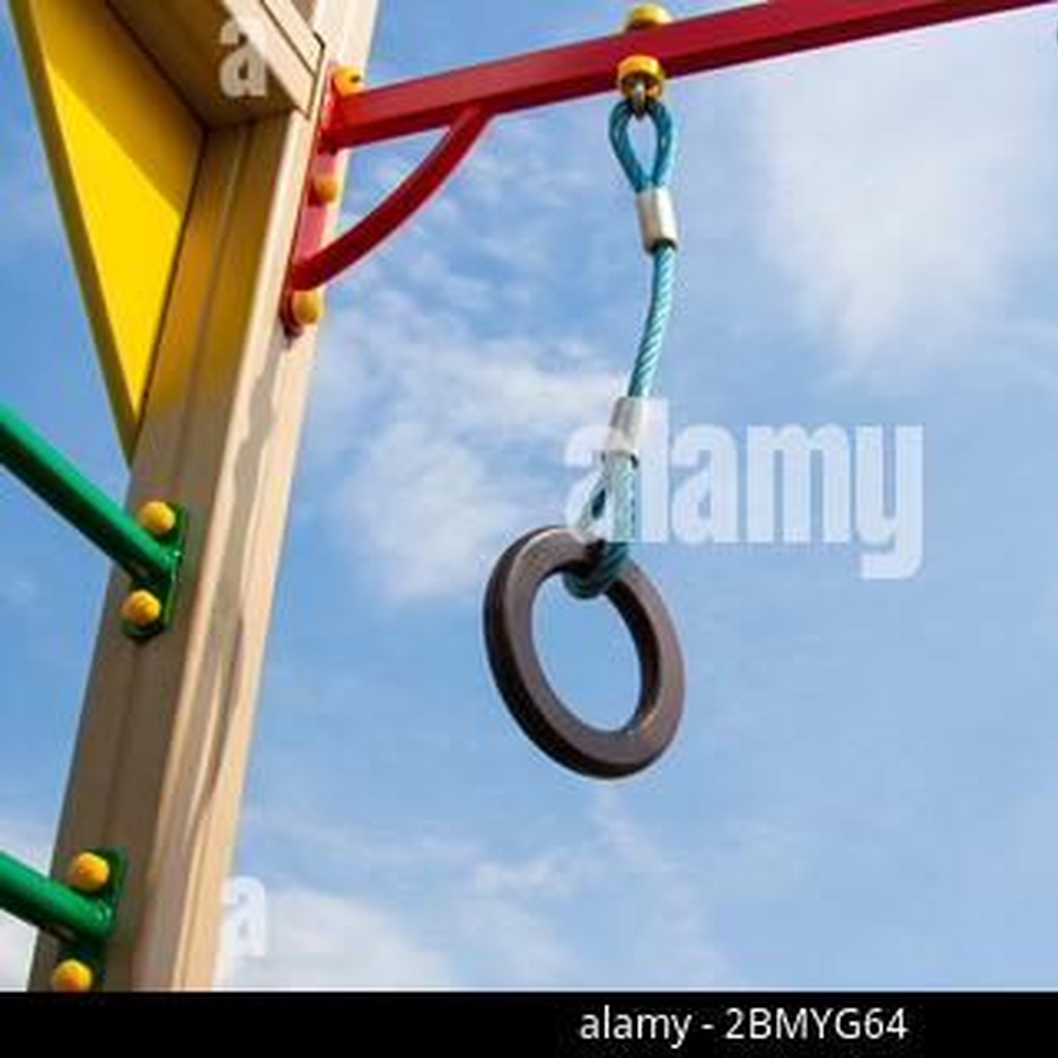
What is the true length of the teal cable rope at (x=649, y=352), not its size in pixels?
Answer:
32cm
